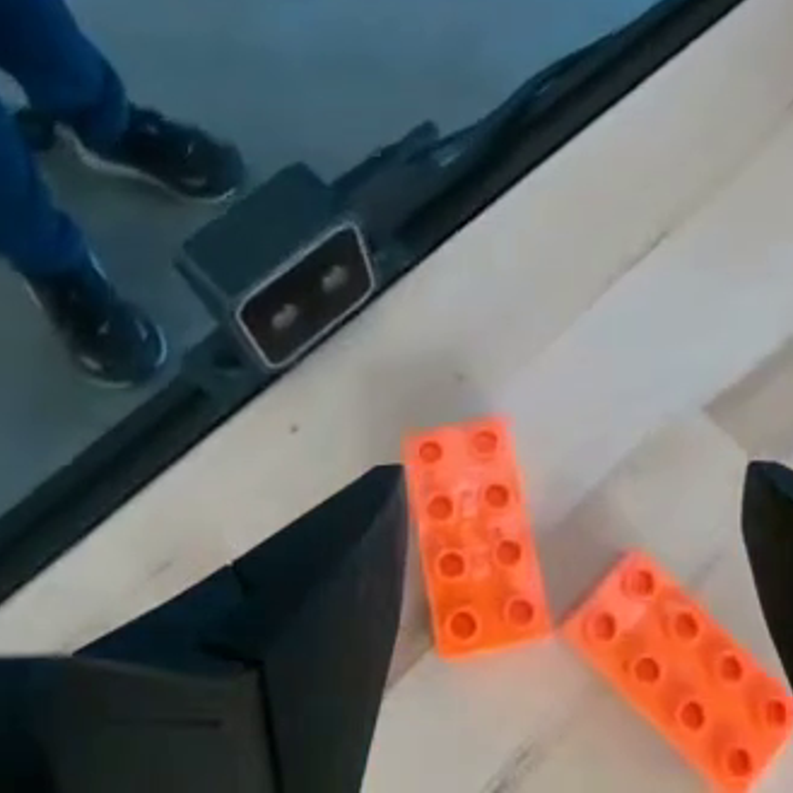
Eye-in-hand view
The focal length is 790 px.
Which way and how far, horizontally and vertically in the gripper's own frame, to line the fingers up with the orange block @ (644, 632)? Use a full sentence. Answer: It's 2.6 centimetres right and 8.9 centimetres down in the gripper's frame.
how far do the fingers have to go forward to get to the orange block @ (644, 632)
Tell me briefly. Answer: Close to 7.8 centimetres.
